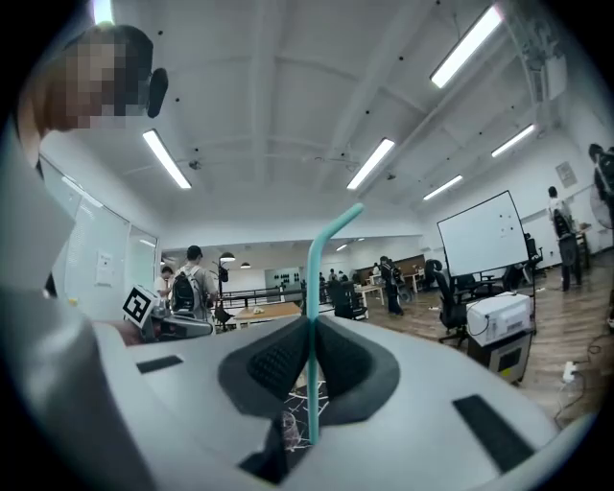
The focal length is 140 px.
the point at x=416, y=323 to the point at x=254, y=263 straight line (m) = 4.6
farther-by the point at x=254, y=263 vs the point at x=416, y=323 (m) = 2.2
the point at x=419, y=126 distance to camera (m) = 1.9
